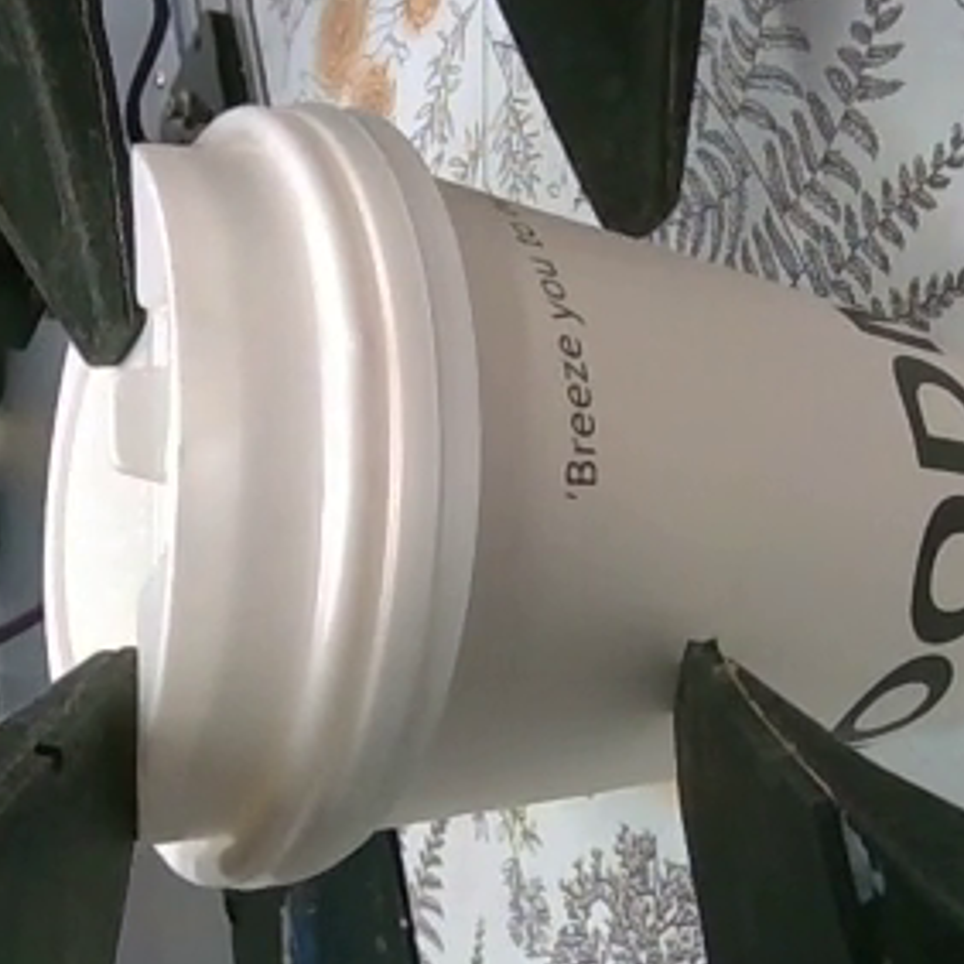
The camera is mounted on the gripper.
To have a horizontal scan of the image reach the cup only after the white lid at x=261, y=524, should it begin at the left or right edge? left
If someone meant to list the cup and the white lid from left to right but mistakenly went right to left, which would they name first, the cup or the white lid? the cup
